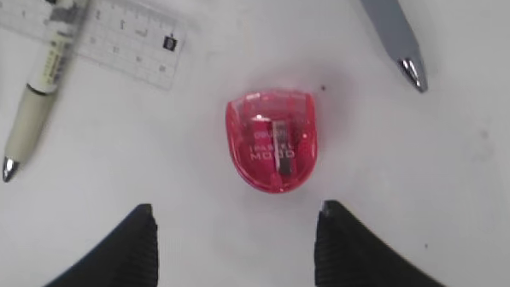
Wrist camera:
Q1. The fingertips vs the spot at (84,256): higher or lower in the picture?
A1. Higher

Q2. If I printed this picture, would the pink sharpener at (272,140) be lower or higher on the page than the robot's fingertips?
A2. Higher

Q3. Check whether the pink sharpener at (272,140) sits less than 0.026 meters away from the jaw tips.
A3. No

